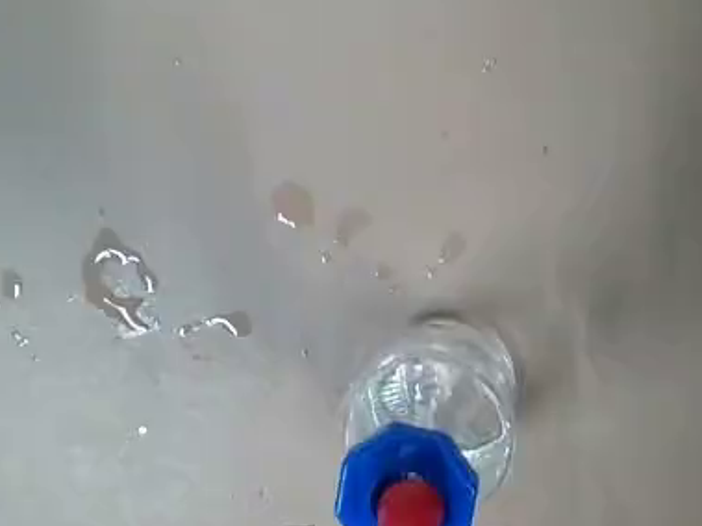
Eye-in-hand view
Compute the norm of the vector from the dropper bottle at pixel (421,441) to pixel (154,328). Use a full sentence.
Between the dropper bottle at pixel (421,441) and pixel (154,328), the distance is 16.1 cm.
Camera distance of the dropper bottle at pixel (421,441)? Use a full sentence.
The camera depth at the dropper bottle at pixel (421,441) is 17.2 cm.
I'd like to know the distance between pixel (8,91) and pixel (562,436). Use a full sentence.
Going straight from pixel (8,91) to pixel (562,436) covers 25.5 cm.
How far does the camera sit from pixel (354,480)? Use a full sentence.
Relative to the camera, pixel (354,480) sits at a depth of 17.4 cm.
Check: pixel (623,495) nearer than 40 cm to camera? True or false?
true
Range to pixel (562,436)? Use a full sentence.
From the viewpoint of this photo, pixel (562,436) is 26.7 cm away.
